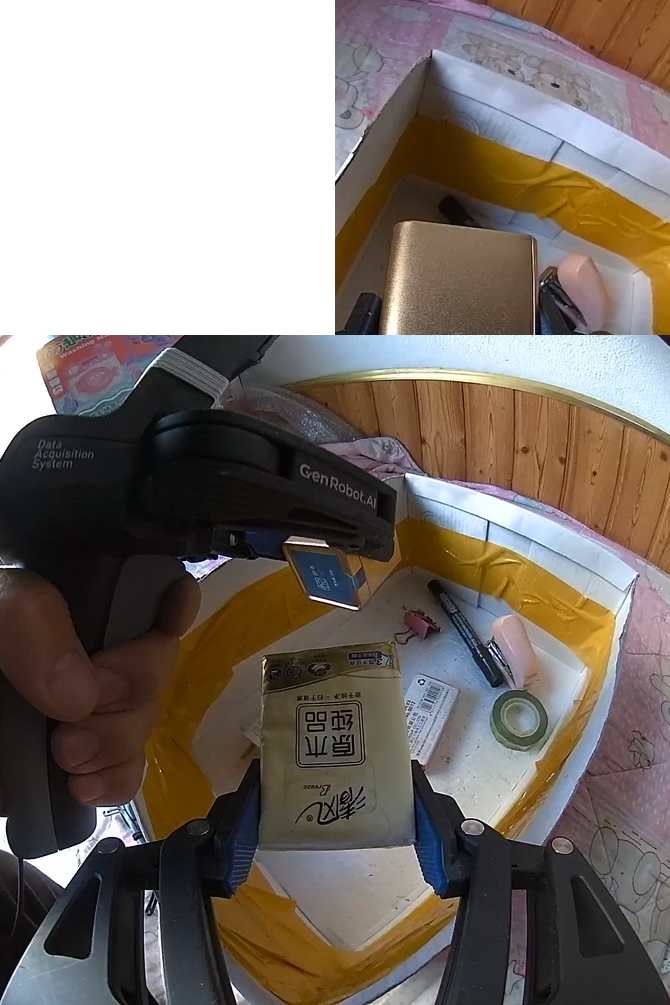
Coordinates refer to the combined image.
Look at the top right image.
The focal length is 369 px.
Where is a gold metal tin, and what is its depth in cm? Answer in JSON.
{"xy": [458, 288], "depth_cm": 10.7}
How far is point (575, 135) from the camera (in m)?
0.202
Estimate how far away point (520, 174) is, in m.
0.240
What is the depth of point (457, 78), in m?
0.194
